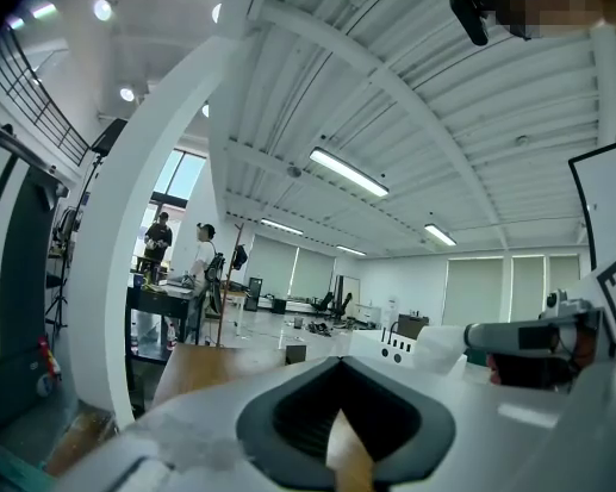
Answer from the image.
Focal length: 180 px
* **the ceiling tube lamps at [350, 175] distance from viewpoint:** 2.1 metres
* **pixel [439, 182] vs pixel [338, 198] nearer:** pixel [439, 182]
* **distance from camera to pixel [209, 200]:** 5.6 metres
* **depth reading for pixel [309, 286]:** 5.6 metres
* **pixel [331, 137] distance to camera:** 2.1 metres
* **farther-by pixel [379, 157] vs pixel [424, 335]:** 2.0 metres
